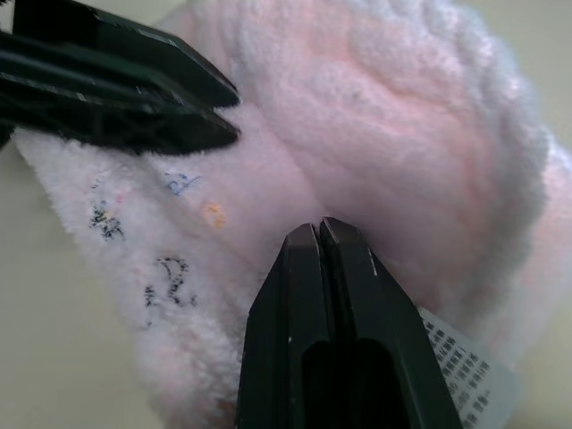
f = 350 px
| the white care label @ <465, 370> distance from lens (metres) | 0.07 |
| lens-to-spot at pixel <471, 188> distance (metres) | 0.08 |
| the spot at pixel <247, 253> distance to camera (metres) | 0.09 |
